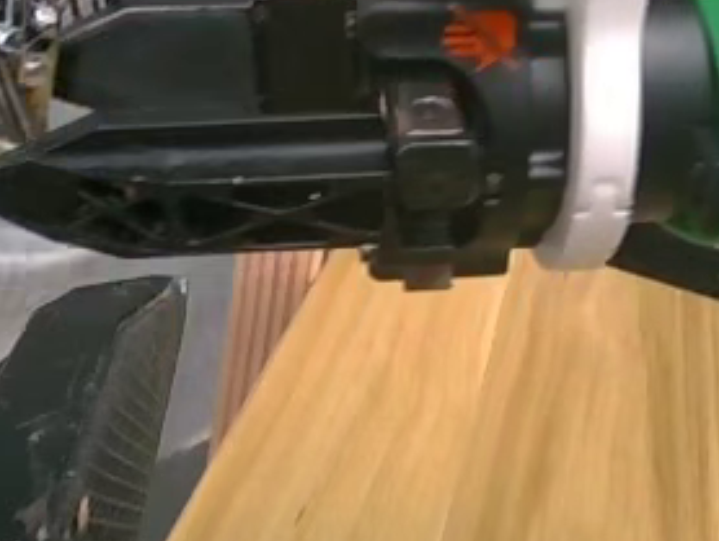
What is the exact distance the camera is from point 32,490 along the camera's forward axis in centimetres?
6.5

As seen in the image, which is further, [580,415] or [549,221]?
[580,415]

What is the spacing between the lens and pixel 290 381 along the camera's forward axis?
405mm

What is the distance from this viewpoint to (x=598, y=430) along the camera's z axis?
39.6 cm

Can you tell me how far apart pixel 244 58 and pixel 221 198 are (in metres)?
0.039

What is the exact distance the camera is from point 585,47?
0.506 feet

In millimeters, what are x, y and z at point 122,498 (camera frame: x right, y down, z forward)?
(-18, 18, 79)

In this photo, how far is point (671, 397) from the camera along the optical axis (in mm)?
420

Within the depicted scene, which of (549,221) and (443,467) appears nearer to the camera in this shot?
(549,221)

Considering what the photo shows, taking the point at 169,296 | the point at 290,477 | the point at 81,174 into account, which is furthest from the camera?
the point at 290,477

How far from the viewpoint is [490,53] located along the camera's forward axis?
0.515ft

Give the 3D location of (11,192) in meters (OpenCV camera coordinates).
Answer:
(-0.053, -0.012, 0.156)

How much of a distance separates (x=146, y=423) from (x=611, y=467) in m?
0.319

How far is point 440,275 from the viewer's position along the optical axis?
171mm

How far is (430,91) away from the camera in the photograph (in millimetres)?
158

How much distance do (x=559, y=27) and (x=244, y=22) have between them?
58mm

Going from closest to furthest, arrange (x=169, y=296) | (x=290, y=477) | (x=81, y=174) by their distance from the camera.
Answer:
(x=169, y=296)
(x=81, y=174)
(x=290, y=477)

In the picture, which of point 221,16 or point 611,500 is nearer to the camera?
point 221,16

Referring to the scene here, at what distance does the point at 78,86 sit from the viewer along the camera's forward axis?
0.188 metres

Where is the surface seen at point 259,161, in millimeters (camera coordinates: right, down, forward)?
(-15, -16, 154)

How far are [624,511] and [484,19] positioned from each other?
0.824ft

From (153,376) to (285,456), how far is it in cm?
28.3

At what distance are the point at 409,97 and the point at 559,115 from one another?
24 mm
